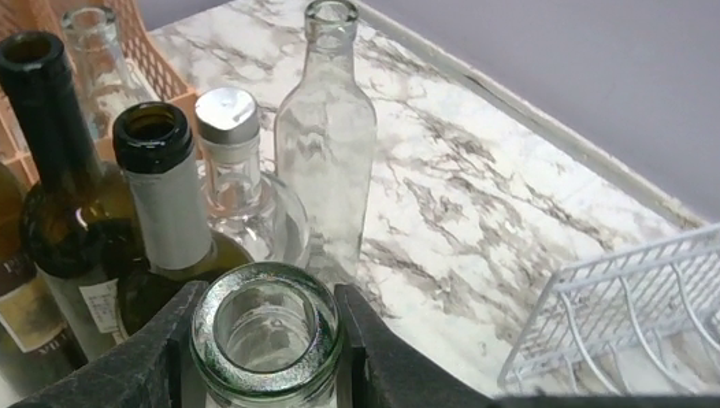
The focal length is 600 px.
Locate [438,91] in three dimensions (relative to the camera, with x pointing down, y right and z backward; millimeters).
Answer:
(-132, 90, -715)

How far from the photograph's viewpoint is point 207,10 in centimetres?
80.0

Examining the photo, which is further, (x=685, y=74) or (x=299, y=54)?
(x=299, y=54)

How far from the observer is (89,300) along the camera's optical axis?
0.975ft

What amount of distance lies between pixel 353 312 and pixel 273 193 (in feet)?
0.806

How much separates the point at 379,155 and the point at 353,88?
0.892ft

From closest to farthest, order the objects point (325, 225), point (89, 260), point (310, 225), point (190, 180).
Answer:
point (190, 180), point (89, 260), point (310, 225), point (325, 225)

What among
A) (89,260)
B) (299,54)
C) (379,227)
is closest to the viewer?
(89,260)

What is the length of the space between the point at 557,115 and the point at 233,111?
0.487 metres

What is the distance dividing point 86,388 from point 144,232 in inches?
6.40

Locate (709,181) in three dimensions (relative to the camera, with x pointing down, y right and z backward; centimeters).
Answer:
(-2.1, 32.8, -59.6)

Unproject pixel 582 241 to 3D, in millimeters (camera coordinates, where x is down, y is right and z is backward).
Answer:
(35, 204, -573)

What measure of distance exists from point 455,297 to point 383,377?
0.441m

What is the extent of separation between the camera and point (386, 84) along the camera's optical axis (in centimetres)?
71.6

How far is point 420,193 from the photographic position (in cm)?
59.8

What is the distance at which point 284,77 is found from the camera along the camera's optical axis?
710 mm

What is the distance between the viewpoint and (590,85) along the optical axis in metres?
0.645

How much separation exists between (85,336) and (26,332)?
50 millimetres

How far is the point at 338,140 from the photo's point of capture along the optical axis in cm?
36.8

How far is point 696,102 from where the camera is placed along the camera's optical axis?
572 millimetres

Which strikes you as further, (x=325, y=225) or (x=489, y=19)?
(x=489, y=19)

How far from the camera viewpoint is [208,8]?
0.855 meters

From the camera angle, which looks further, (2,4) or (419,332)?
(2,4)
